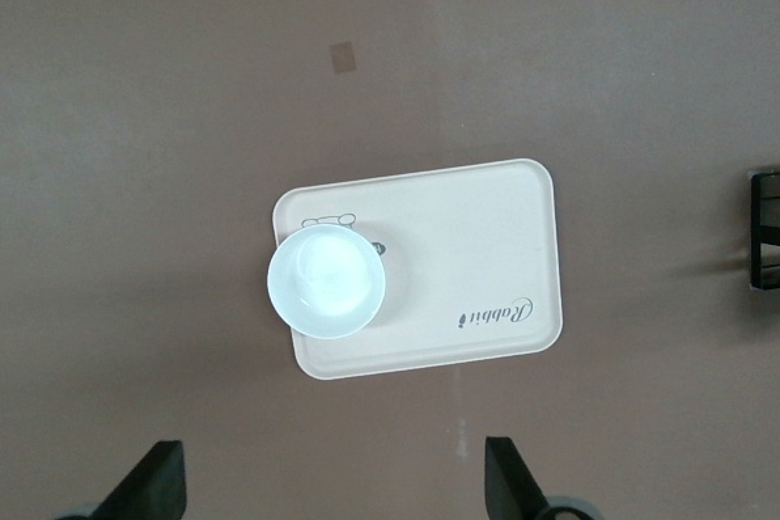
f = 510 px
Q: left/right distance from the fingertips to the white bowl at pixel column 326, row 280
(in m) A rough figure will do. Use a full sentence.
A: The left/right displacement of the white bowl at pixel column 326, row 280 relative to the tool tip is 0.04m left.
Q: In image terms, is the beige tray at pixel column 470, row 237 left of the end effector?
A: no
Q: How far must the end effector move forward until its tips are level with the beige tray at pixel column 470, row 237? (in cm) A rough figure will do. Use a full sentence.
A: For the fingertips to be even with the beige tray at pixel column 470, row 237, the arm must advance 41cm.
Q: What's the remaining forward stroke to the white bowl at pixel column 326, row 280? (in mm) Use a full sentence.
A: To be level with the white bowl at pixel column 326, row 280, the gripper must still advance 392mm.
